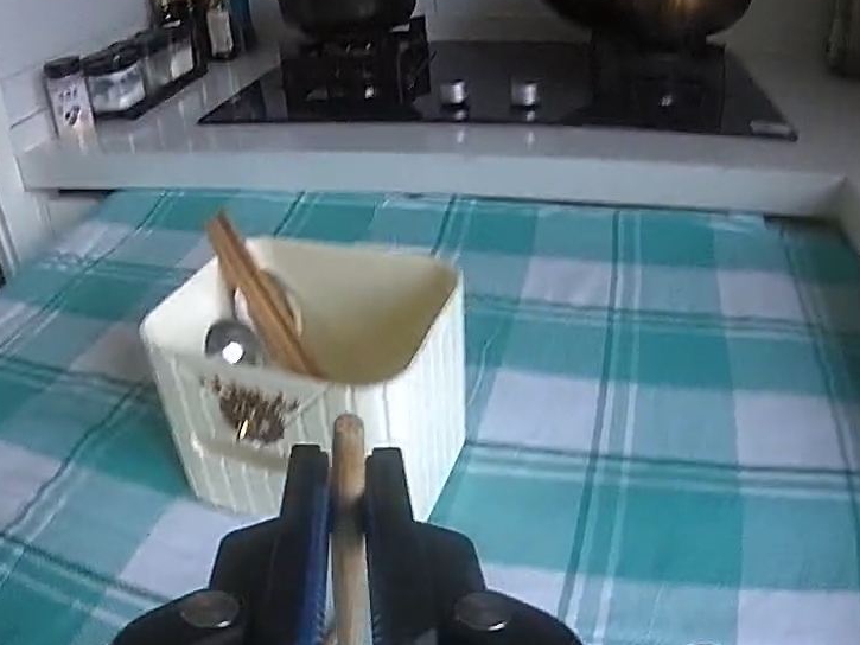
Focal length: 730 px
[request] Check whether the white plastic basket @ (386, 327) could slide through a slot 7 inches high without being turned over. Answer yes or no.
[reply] yes
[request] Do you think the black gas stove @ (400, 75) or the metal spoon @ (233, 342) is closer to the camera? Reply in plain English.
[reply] That would be the metal spoon.
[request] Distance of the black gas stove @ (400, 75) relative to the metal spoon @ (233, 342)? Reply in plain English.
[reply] ~25.3 inches
